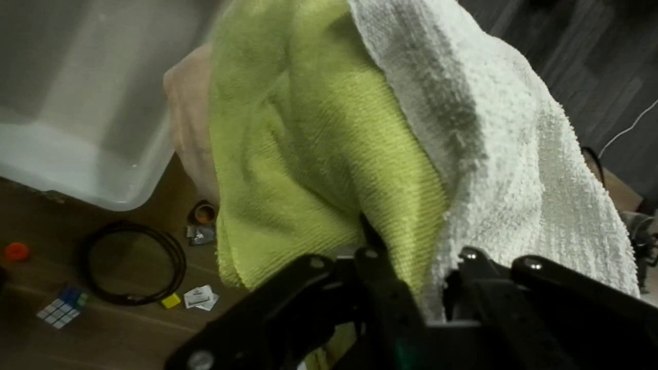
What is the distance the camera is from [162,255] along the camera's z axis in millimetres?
849

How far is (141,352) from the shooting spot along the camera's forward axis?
3.010 feet

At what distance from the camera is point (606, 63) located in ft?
6.645

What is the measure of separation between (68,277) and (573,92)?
92.21 inches

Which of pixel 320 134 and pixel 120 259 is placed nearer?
pixel 320 134

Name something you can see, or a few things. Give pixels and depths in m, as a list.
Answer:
- white towel (504, 169): 0.116 m
- yellow-green cloth (318, 149): 0.135 m

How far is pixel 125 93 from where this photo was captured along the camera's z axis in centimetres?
48.6

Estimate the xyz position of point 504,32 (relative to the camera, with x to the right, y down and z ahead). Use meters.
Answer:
(0.826, -0.736, 1.796)

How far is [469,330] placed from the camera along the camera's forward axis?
94 mm

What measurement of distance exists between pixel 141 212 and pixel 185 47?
45.0cm

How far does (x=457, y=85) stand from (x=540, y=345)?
0.074 metres

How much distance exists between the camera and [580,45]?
1.943 meters

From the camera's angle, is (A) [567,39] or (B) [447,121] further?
(A) [567,39]

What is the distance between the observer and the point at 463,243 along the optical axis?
119 mm

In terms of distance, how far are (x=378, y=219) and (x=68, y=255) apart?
886mm

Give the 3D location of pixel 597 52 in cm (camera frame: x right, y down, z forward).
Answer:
(140.6, -70.6, 198.7)

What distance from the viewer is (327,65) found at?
0.137 metres
